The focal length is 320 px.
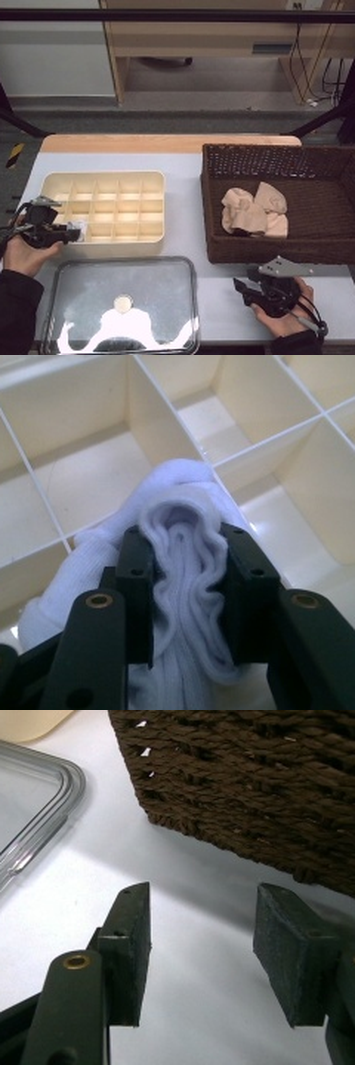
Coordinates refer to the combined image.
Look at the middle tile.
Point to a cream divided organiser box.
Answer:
[22,437]

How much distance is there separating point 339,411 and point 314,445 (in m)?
0.017

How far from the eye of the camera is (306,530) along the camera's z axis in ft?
0.556

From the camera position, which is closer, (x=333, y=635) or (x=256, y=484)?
(x=333, y=635)

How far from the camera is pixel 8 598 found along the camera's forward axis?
0.118m

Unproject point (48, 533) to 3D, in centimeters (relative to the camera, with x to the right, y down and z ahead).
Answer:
(-6.0, 0.0, 14.4)

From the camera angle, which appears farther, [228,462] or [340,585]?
[340,585]

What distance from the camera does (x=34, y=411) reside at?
0.423 feet

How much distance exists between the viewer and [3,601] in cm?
11.9

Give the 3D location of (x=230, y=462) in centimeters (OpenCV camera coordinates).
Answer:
(1.9, -2.6, 12.2)

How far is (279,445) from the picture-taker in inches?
5.44

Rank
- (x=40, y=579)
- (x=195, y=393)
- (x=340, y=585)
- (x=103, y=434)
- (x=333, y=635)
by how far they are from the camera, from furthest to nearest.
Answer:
1. (x=195, y=393)
2. (x=103, y=434)
3. (x=340, y=585)
4. (x=40, y=579)
5. (x=333, y=635)

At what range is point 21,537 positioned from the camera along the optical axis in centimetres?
14.1

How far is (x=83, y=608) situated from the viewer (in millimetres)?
63

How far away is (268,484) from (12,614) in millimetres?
139

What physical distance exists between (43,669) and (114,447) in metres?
0.126

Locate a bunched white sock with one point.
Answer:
(180, 499)

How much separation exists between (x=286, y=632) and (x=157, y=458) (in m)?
0.109

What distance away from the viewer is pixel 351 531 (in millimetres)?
151
